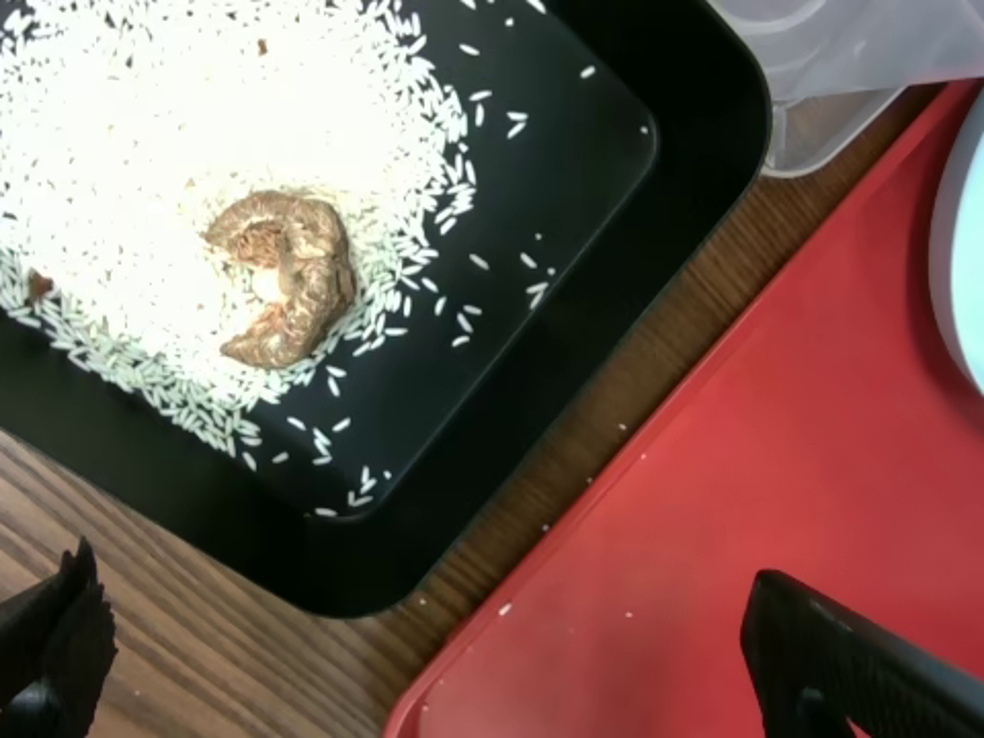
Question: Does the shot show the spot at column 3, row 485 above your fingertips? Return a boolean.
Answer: True

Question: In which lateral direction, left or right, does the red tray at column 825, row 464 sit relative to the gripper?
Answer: Right!

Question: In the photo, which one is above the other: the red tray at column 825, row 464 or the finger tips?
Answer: The red tray at column 825, row 464

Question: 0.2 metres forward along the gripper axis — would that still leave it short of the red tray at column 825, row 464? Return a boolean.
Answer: false

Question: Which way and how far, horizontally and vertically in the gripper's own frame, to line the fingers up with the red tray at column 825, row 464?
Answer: Right 0.148 metres, down 0.066 metres

